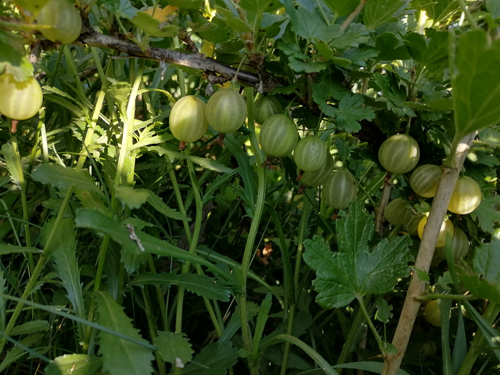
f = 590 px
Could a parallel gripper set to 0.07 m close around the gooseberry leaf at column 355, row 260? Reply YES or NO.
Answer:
YES.
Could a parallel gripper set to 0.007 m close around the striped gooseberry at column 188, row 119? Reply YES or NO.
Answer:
NO.
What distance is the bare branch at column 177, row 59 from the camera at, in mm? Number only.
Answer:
249
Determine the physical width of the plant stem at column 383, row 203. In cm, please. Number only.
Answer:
0.4
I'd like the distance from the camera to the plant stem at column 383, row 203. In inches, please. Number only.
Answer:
11.8
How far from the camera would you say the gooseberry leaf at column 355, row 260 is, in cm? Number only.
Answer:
25.5
